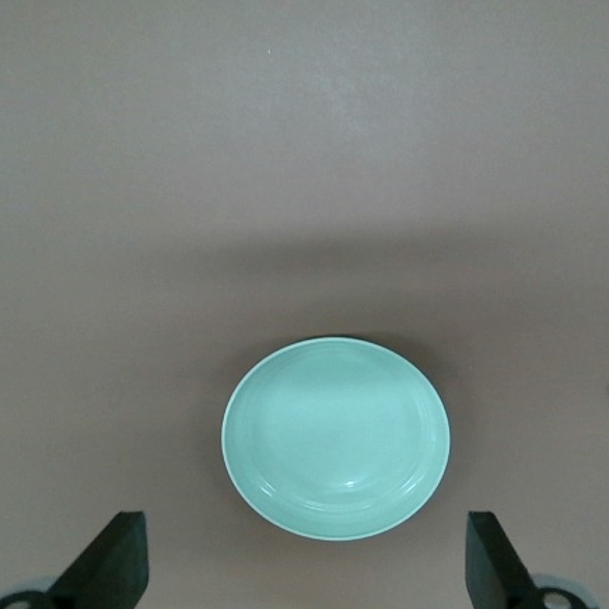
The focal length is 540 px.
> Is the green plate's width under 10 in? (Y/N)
Y
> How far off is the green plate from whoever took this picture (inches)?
19.3 in
